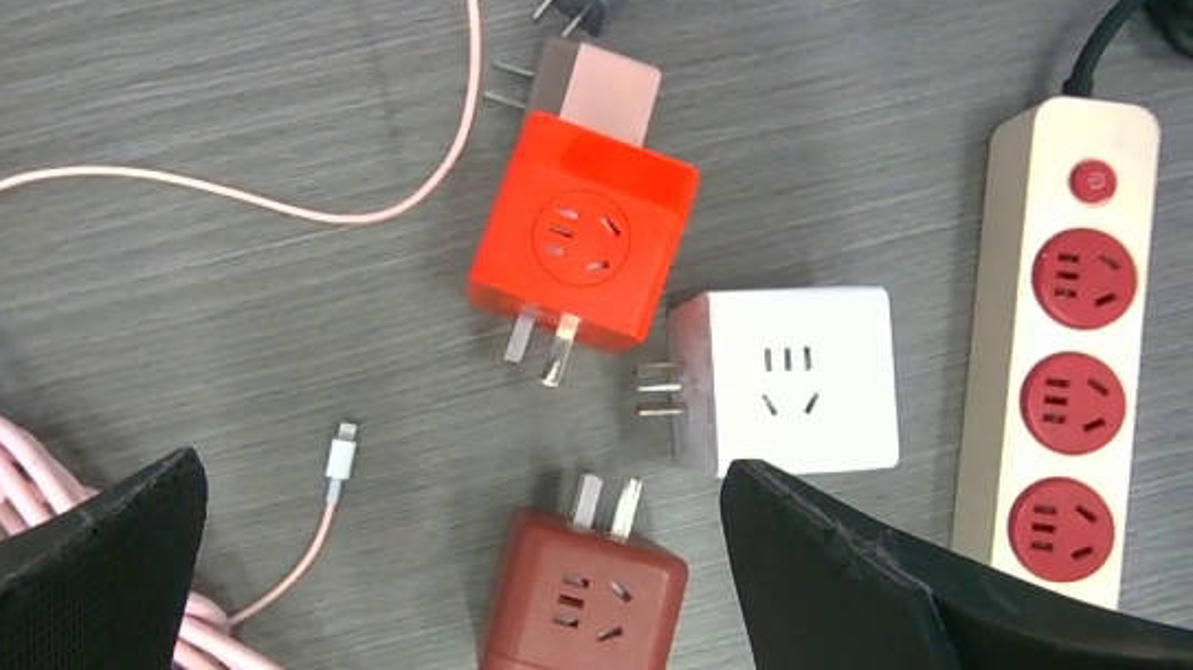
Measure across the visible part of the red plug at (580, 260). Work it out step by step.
Actual size ≈ 5.8 cm
Edges: (486, 227), (660, 289)
Size in pixels = √((660 - 486)² + (289 - 227)²) = 185 px
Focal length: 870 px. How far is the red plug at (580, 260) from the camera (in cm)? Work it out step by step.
Distance from the camera = focal length × actual size / size in pixels = 870 × 5.8 / 185 = 27.3 cm
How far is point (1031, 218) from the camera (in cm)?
31.0
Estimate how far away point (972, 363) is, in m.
0.332
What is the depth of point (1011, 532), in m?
0.301
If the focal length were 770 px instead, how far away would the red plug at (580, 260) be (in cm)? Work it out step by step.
Distance from the camera = focal length × actual size / size in pixels = 770 × 5.8 / 185 = 24.1 cm
